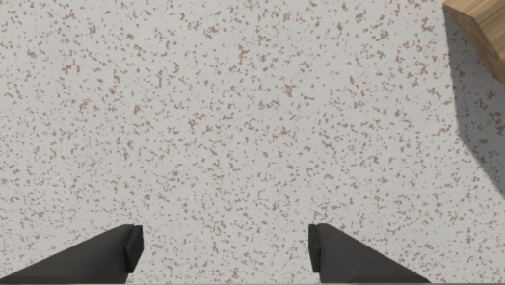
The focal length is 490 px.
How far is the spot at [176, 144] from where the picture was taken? 17.9 cm
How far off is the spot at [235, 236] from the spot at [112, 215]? 4.9 cm
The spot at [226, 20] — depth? 16.0 cm
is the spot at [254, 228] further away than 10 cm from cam Yes
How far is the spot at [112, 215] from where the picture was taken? 19.3 cm
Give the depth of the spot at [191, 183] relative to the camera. 18.4 cm
